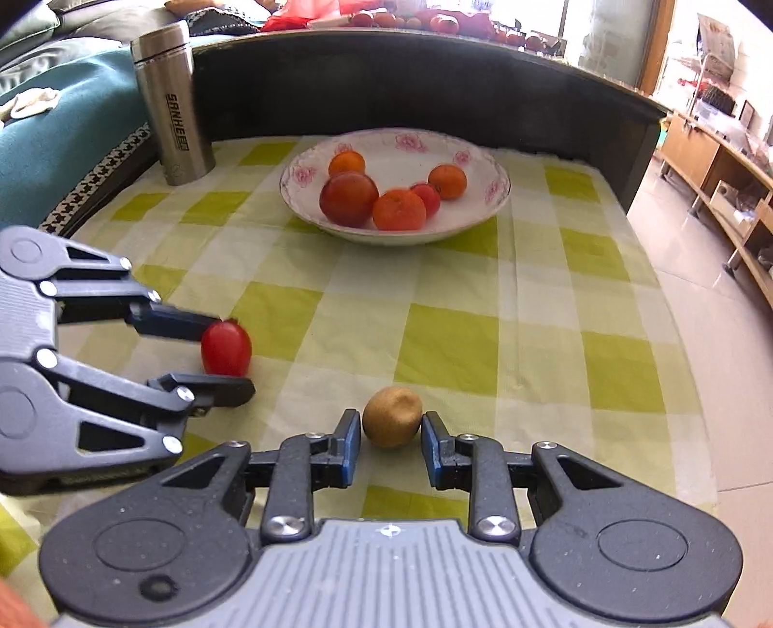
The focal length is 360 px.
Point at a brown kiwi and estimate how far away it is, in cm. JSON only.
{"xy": [391, 418], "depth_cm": 13.5}
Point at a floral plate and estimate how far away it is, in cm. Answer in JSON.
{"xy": [497, 179], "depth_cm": 26.5}
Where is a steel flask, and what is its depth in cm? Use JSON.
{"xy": [174, 102], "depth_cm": 25.6}
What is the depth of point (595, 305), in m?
0.221
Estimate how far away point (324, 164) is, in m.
0.300
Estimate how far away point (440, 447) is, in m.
0.105
